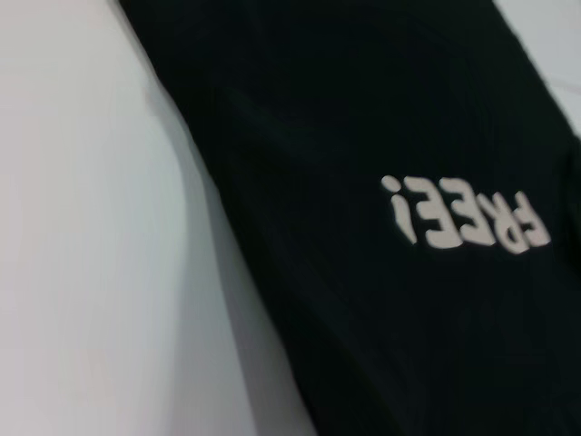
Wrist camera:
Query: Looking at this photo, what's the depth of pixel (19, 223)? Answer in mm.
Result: Approximately 211 millimetres.
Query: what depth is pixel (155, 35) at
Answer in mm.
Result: Roughly 304 millimetres from the viewpoint.
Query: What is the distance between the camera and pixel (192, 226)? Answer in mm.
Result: 254 millimetres, roughly.
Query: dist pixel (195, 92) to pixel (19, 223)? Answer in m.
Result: Somewhere around 0.121 metres.
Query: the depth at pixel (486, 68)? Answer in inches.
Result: It's about 21.8 inches away.
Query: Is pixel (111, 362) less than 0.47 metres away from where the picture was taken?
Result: yes
